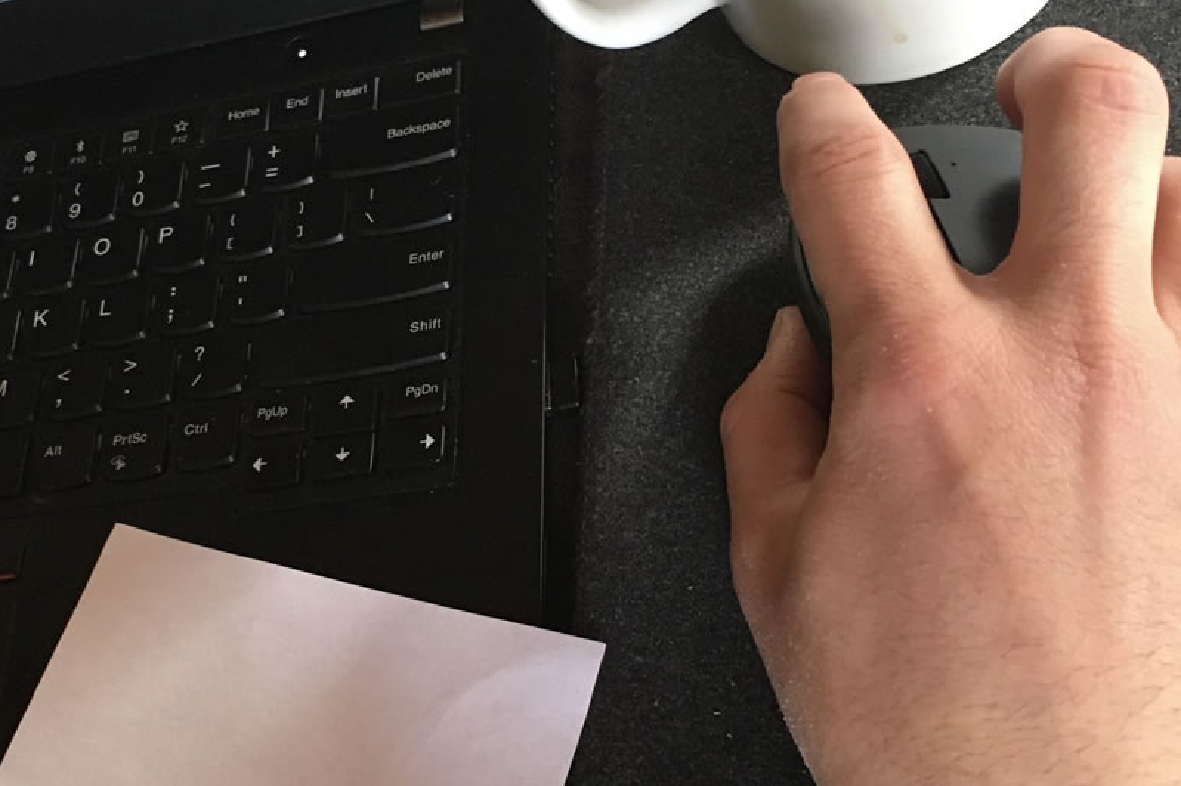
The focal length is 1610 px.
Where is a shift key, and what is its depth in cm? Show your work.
Location: (355, 343)
Edge pixels: (253, 362), (448, 324)
Size in the image = sqrt((448 - 253)^2 + (362 - 324)^2) = 199 px
Real size ≈ 4.9 cm
Distance from the camera = focal length * real size / size in the image = 1610 * 4.9 / 199 = 39.6 cm
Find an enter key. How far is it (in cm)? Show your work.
Location: (374, 271)
Edge pixels: (291, 288), (454, 253)
Size in the image = sqrt((454 - 291)^2 + (288 - 253)^2) = 167 px
Real size ≈ 4.2 cm
Distance from the camera = focal length * real size / size in the image = 1610 * 4.2 / 167 = 40.5 cm
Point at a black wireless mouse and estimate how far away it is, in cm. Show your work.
Location: (954, 203)
Edge pixels: (801, 316), (1022, 145)
Size in the image = sqrt((1022 - 801)^2 + (316 - 145)^2) = 279 px
Real size ≈ 6.1 cm
Distance from the camera = focal length * real size / size in the image = 1610 * 6.1 / 279 = 35.2 cm
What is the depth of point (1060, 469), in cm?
30.6
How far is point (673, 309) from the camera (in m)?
0.40
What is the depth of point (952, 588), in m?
0.30
